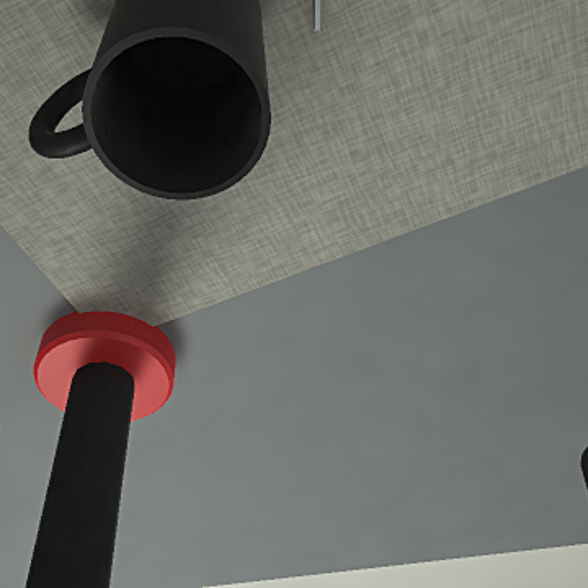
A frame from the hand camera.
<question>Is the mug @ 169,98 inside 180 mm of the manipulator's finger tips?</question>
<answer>no</answer>
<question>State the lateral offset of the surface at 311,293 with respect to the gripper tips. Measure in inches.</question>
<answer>1.0 in right to line up with the surface at 311,293.</answer>
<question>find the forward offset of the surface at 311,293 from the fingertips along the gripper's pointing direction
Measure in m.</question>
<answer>Something like 0.237 m.</answer>
